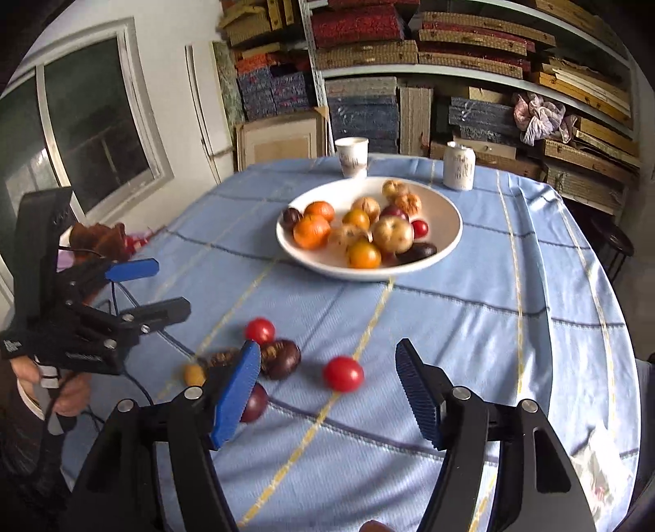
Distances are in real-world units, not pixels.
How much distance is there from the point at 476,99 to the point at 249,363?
141.4 cm

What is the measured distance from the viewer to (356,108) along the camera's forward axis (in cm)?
114.3

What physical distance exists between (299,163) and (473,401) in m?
0.70

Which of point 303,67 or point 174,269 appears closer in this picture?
point 174,269

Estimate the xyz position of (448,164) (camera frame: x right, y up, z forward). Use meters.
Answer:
(0.230, 0.223, 0.415)

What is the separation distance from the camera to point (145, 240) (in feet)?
2.23

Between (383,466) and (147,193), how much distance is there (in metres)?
1.52

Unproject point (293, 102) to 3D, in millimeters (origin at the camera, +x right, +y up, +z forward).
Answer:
(-223, 1090, 1272)

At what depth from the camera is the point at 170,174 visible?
1172 millimetres

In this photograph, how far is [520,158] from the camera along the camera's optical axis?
0.92 metres

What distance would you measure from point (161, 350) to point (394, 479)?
283 millimetres

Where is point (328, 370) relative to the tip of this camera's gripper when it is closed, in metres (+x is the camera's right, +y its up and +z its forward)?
(-0.002, -0.036, 0.063)

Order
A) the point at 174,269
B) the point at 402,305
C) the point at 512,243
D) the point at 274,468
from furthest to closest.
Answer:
the point at 174,269, the point at 512,243, the point at 402,305, the point at 274,468

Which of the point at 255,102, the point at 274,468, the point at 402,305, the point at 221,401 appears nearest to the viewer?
the point at 221,401

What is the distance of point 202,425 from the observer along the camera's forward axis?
6.1 cm

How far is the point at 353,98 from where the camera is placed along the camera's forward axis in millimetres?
1110

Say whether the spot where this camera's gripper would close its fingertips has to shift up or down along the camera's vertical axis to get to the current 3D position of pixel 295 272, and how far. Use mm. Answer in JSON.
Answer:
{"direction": "up", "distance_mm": 45}

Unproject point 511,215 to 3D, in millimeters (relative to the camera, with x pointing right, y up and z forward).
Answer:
(328, 116, 357)

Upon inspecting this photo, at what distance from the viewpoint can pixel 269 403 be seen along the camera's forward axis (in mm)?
196

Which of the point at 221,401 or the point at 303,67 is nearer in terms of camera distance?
the point at 221,401

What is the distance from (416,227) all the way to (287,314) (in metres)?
0.19

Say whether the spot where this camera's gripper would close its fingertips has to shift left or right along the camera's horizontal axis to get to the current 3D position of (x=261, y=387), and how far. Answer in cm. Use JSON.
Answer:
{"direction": "left", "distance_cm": 5.6}

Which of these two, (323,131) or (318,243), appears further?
(323,131)

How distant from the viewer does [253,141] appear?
4.541 ft

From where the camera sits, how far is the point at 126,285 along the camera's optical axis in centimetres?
35.8

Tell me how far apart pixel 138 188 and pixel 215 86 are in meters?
0.80

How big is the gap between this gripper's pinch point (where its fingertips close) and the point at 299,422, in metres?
0.10
